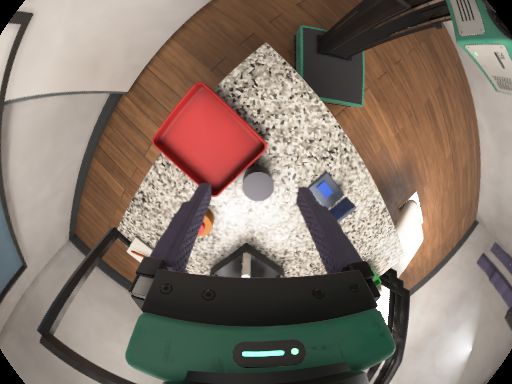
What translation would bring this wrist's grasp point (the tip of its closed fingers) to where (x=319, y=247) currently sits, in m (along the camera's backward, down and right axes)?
(0.060, 0.035, 0.042)

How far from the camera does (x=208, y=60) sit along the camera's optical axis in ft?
3.016

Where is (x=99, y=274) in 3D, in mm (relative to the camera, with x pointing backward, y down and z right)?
(-1560, 1079, -2047)

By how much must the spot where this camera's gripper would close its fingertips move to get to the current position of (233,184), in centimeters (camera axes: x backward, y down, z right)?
(-13.0, -1.3, -3.6)

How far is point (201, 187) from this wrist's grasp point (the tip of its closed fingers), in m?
0.049

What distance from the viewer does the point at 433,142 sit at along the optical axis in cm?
113.2

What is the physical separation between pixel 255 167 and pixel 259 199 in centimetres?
5.0

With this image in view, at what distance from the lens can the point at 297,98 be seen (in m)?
0.241

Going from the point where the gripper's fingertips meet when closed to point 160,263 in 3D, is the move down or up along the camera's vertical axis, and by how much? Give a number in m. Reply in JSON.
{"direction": "down", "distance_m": 0.031}

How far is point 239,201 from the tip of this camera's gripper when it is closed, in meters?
0.147

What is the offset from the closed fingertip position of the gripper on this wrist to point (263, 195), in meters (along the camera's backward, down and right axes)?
(-0.104, 0.004, 0.013)

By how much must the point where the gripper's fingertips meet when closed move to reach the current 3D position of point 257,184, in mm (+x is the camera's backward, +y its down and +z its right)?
(-97, -12, 4)

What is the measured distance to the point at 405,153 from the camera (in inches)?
46.96

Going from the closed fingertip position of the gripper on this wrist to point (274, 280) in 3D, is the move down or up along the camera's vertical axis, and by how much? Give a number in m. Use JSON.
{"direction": "down", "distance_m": 0.030}

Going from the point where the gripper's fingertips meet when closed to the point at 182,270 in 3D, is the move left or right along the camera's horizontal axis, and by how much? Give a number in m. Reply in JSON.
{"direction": "left", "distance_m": 0.038}

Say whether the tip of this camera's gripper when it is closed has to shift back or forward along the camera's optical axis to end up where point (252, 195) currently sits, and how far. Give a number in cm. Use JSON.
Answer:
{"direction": "forward", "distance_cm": 10.4}

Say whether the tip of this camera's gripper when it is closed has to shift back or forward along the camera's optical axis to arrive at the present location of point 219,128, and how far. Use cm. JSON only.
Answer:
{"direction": "forward", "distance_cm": 8.8}

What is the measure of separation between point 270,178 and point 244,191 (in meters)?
0.043

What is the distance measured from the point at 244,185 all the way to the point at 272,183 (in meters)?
0.041

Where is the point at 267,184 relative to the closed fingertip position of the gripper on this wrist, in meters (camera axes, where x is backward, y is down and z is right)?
(-0.097, -0.012, 0.018)
